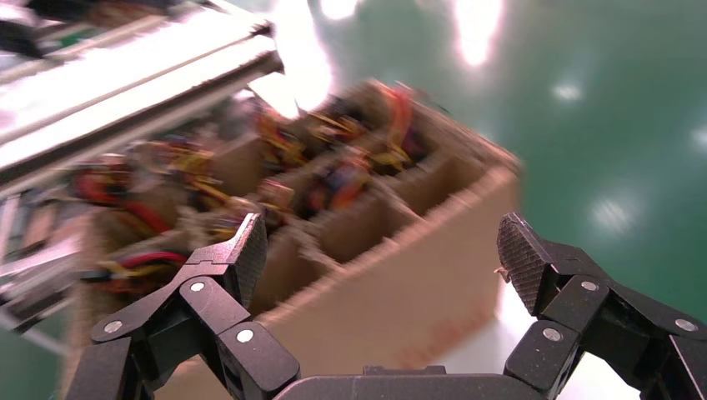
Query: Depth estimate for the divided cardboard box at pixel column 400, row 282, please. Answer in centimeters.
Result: Its depth is about 31.7 cm.
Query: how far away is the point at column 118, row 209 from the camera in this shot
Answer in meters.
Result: It's roughly 0.411 m from the lens.
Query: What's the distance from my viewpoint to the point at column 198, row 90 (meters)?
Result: Somewhere near 0.997 m.
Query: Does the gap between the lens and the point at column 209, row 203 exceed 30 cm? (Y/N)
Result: Y
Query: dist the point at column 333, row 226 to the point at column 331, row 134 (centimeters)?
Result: My estimate is 12.3 cm.
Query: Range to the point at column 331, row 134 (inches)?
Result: About 17.0 in.
